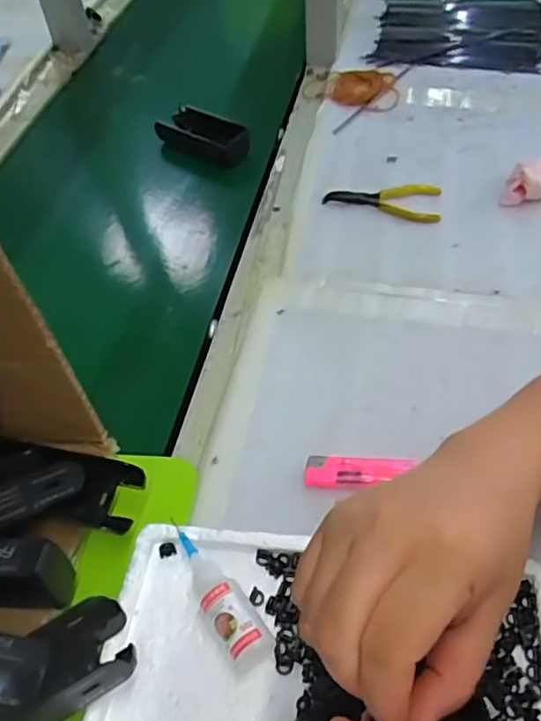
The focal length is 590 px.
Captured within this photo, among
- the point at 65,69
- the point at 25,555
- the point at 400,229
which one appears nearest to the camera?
the point at 25,555

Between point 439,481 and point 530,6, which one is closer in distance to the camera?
point 439,481

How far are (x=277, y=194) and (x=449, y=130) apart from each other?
0.758 ft

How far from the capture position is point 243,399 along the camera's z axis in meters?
0.451

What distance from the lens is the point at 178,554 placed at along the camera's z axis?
0.356 m

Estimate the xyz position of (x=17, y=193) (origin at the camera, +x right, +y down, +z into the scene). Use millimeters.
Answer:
(-530, -342, 1373)

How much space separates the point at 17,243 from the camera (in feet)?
4.823

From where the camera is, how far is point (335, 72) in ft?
2.614

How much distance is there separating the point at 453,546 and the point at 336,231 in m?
0.447

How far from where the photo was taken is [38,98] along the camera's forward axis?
817mm

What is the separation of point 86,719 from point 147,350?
1.360 meters

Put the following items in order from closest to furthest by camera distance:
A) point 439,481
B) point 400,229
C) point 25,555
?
point 439,481 → point 25,555 → point 400,229

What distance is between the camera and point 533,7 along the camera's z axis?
0.851m

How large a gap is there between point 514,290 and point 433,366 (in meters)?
0.119

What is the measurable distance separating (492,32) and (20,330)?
2.470 feet

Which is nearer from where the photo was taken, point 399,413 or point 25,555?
point 25,555

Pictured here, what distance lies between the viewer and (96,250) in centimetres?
154.7

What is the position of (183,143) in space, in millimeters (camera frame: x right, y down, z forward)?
(-92, -233, 706)

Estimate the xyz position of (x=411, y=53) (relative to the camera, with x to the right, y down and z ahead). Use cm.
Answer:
(18.6, -38.9, 81.5)

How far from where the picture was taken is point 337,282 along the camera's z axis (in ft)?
1.798

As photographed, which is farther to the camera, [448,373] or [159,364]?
[159,364]

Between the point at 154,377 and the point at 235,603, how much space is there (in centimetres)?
135.4

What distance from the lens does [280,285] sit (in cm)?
54.8
